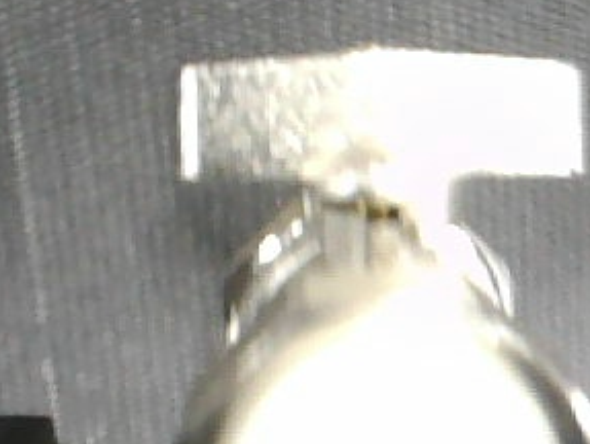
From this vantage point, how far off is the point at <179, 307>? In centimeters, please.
17.0 cm
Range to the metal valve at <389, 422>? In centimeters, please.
8.7 cm
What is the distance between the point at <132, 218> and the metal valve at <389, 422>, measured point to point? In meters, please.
0.089 m
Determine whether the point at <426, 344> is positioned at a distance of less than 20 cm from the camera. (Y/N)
Y
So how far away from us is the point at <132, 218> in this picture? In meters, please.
0.167 m
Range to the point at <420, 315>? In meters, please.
0.100 m
